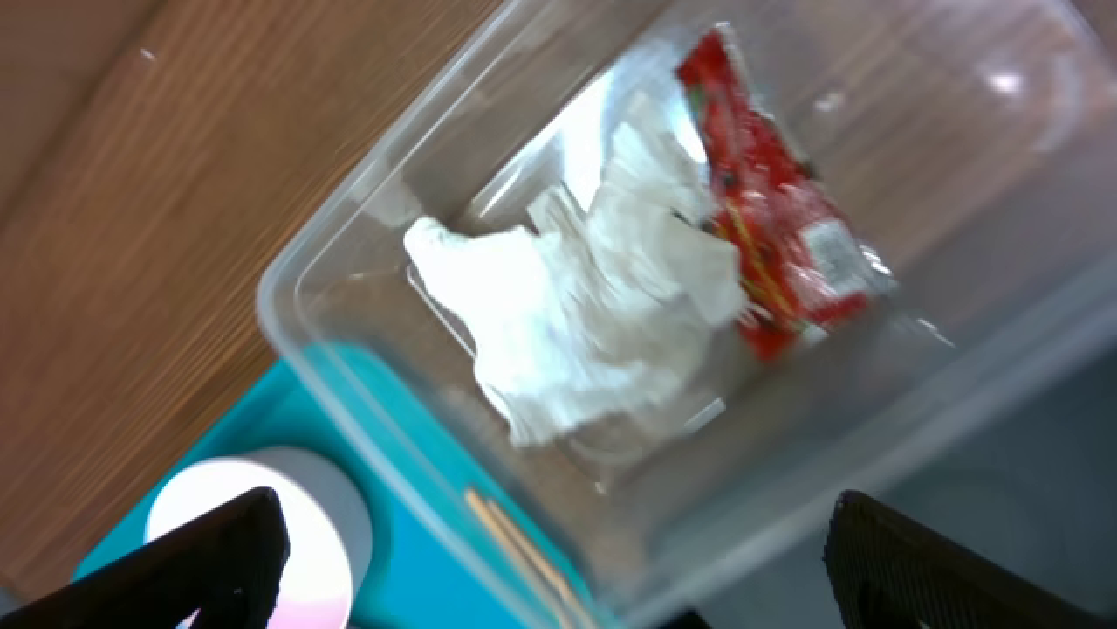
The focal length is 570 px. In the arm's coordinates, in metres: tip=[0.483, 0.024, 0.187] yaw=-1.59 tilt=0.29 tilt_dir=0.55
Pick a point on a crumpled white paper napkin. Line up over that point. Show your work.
Crumpled white paper napkin: at (594, 315)
Going straight down, the gripper lands at: (613, 322)
Gap right in the image ≈ -0.008 m
Gap up in the image ≈ 0.003 m
Image right, in the arm's axes = (cos(yaw), sin(yaw)) = (cos(-1.59), sin(-1.59)) = (-0.019, -1.000)
Image up, in the arm's axes = (-sin(yaw), cos(yaw)) = (1.000, -0.019)
Move = gap right × image right + gap up × image up = -0.008 × (-0.019, -1.000) + 0.003 × (1.000, -0.019) = (0.003, 0.008) m
Target = tip + move = (0.483, 0.024) + (0.003, 0.008) = (0.486, 0.032) m
Length of the move = √(0.003² + 0.008²) = 0.009 m
Lined up already (within 0.02 m)? 0.009 < 0.02, so yes
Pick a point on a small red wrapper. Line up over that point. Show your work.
Small red wrapper: at (768, 210)
Going straight down, the gripper lands at: (613, 322)
Gap right in the image ≈ 0.064 m
Gap up in the image ≈ 0.049 m
Image right, in the arm's axes = (cos(yaw), sin(yaw)) = (cos(-1.59), sin(-1.59)) = (-0.019, -1.000)
Image up, in the arm's axes = (-sin(yaw), cos(yaw)) = (1.000, -0.019)
Move = gap right × image right + gap up × image up = 0.064 × (-0.019, -1.000) + 0.049 × (1.000, -0.019) = (0.048, -0.065) m
Target = tip + move = (0.483, 0.024) + (0.048, -0.065) = (0.531, -0.041) m
Length of the move = √(0.048² + (-0.065)²) = 0.081 m
Lined up already (within 0.02 m)? 0.081 ≥ 0.02, so no
